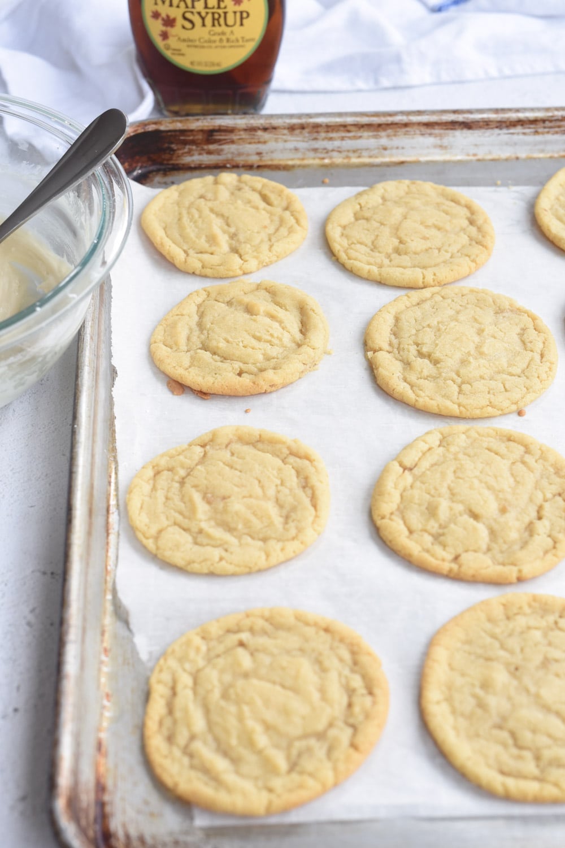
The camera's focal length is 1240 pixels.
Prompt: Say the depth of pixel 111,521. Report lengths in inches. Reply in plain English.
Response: Pixel 111,521 has a depth from the camera of 18.9 inches.

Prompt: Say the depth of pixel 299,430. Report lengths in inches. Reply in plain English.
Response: Pixel 299,430 has a depth from the camera of 20.3 inches.

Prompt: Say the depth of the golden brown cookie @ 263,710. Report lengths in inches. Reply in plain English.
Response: The golden brown cookie @ 263,710 has a depth from the camera of 16.7 inches.

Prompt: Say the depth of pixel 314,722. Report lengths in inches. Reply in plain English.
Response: Pixel 314,722 has a depth from the camera of 16.6 inches.

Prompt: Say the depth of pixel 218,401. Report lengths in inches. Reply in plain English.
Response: Pixel 218,401 has a depth from the camera of 20.8 inches.

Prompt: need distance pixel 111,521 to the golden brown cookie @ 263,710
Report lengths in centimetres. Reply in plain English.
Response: The real-world distance between pixel 111,521 and the golden brown cookie @ 263,710 is approximately 10.2 centimetres.

